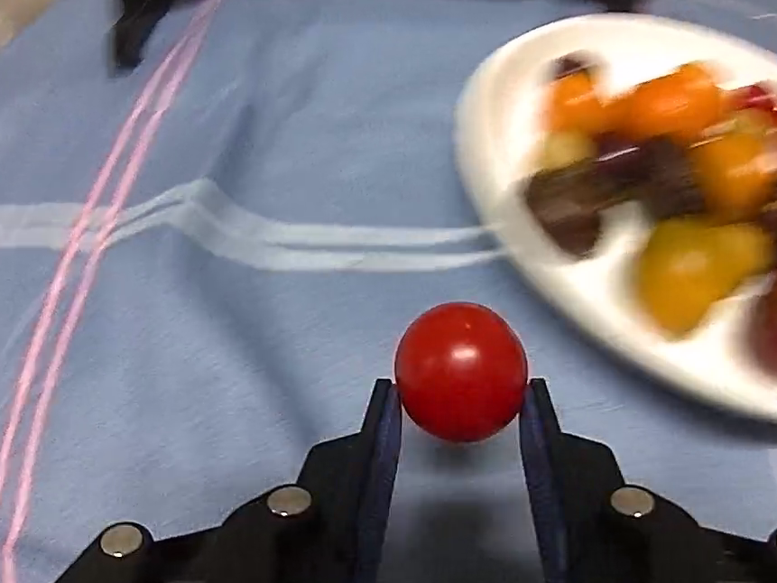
Cropping in from just one edge, from which edge, top or bottom, would the small glossy red cherry tomato at (x=461, y=370) survive longer than the dark wrinkled fruit at (x=561, y=199)?
Top.
If a loop walks image rows from top to bottom, which of the small glossy red cherry tomato at (x=461, y=370) or the dark wrinkled fruit at (x=561, y=199) does it hit last?
The small glossy red cherry tomato.
Pulled directly away from the camera, would the dark wrinkled fruit at (x=561, y=199) lead the way ahead of the small glossy red cherry tomato at (x=461, y=370)?
Yes.
